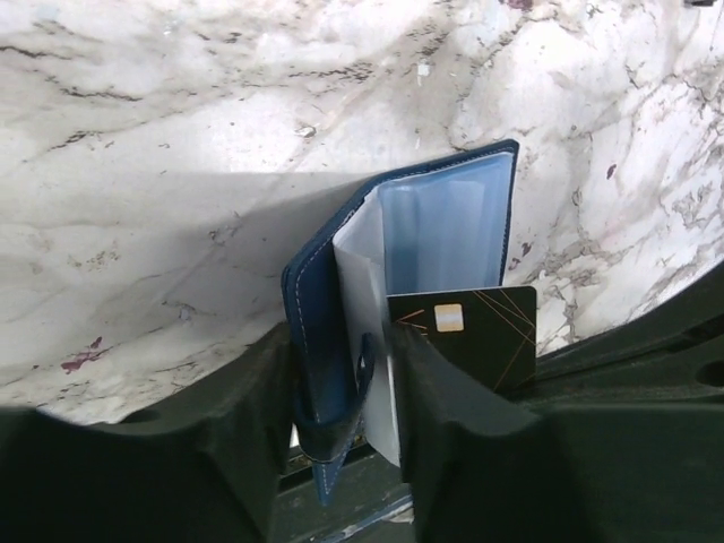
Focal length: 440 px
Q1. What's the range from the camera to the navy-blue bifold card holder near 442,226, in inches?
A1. about 7.8 inches

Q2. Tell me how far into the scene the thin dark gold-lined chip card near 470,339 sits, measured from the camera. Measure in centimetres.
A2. about 14.8 centimetres

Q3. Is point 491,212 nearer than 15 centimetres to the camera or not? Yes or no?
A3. no

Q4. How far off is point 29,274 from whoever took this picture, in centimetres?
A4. about 12.2 centimetres

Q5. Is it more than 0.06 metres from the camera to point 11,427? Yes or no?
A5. no

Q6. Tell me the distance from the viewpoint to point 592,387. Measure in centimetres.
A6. about 14.4 centimetres

